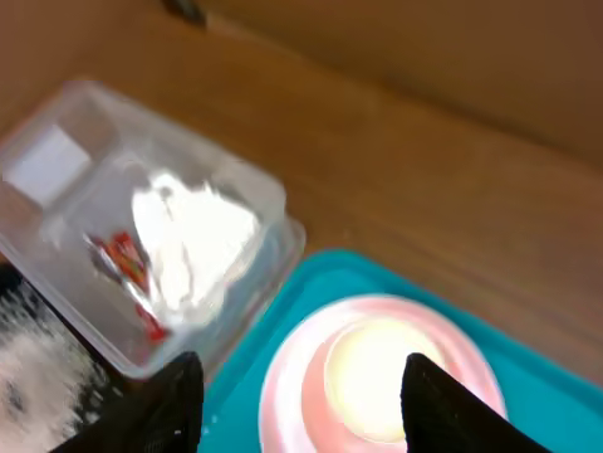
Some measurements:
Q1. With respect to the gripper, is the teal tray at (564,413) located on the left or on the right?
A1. Easy: right.

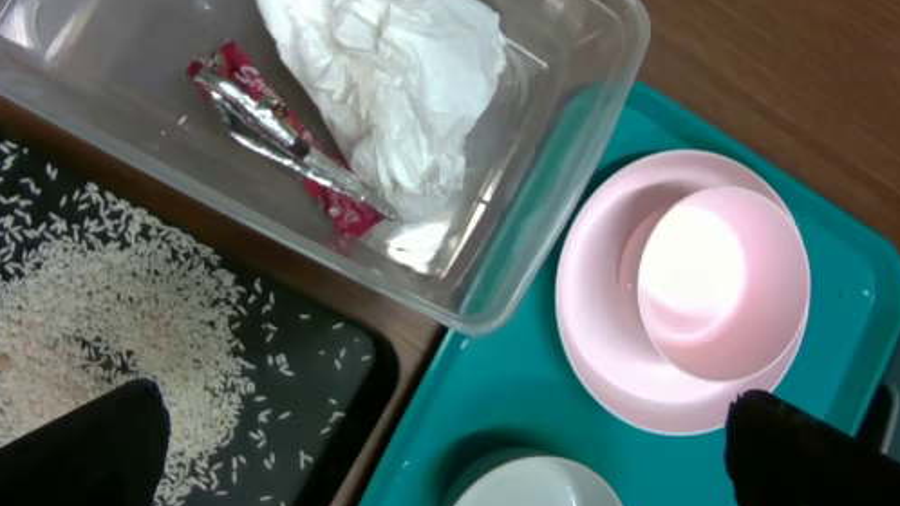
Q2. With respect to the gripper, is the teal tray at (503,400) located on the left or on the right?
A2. Easy: right.

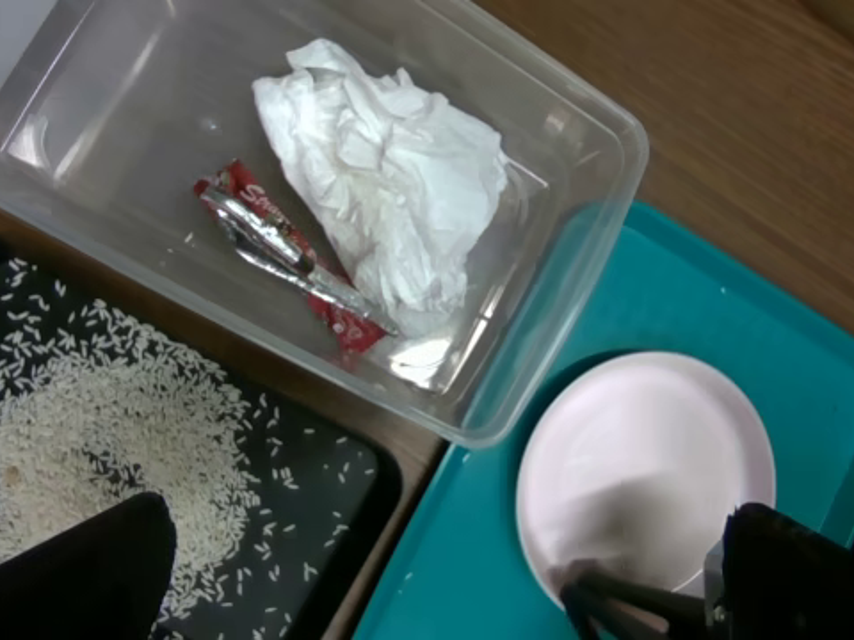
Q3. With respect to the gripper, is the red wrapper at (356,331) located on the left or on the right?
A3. Easy: left.

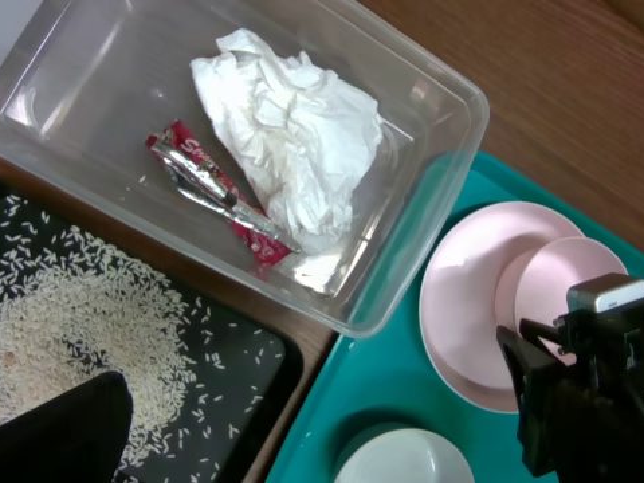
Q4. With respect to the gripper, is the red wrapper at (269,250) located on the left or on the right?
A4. Easy: left.

